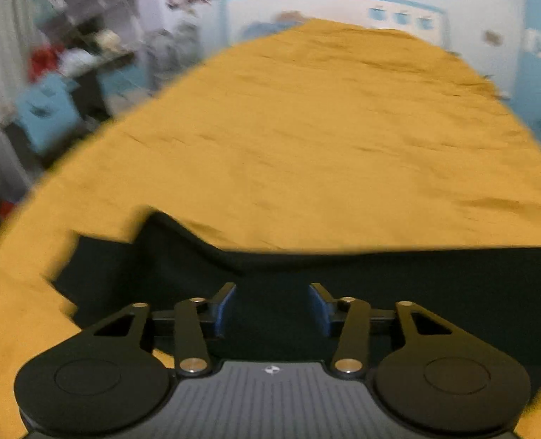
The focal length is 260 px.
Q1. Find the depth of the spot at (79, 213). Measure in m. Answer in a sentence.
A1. From the viewpoint of this photo, the spot at (79, 213) is 0.398 m away.

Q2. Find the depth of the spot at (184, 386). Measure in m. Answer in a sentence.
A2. From the viewpoint of this photo, the spot at (184, 386) is 0.053 m away.

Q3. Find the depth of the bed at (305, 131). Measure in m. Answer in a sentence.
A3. From the viewpoint of this photo, the bed at (305, 131) is 0.562 m away.

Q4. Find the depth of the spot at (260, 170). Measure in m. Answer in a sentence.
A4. From the viewpoint of this photo, the spot at (260, 170) is 0.466 m away.

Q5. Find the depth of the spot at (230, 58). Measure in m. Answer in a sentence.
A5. From the viewpoint of this photo, the spot at (230, 58) is 0.922 m away.

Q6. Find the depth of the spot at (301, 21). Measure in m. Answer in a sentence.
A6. From the viewpoint of this photo, the spot at (301, 21) is 1.143 m away.

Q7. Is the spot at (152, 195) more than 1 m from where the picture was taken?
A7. no

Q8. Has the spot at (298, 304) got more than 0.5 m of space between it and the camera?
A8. no

